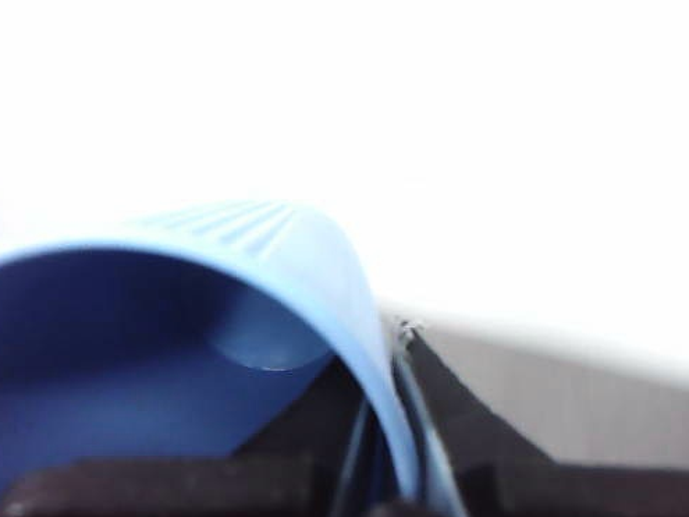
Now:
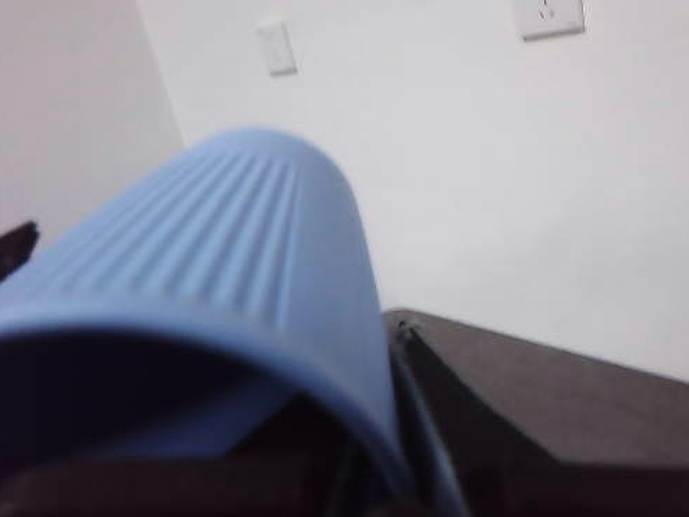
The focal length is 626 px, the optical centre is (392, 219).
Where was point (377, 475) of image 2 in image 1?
on the gripper
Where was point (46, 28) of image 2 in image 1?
out of view
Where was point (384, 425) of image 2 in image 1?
on the gripper
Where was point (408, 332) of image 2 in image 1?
on the gripper
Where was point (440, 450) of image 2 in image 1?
on the gripper
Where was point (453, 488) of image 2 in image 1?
on the gripper
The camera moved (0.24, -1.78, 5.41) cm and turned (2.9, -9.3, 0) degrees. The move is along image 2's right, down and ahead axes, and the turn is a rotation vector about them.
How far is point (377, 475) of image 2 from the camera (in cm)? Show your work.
Same point in image 1: it moves with the camera, so can't triangulate
Estimated depth ≈ 8.9 cm
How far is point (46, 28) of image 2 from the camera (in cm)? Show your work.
Same point in image 1: out of view, so can't triangulate
Estimated depth ≈ 106.5 cm
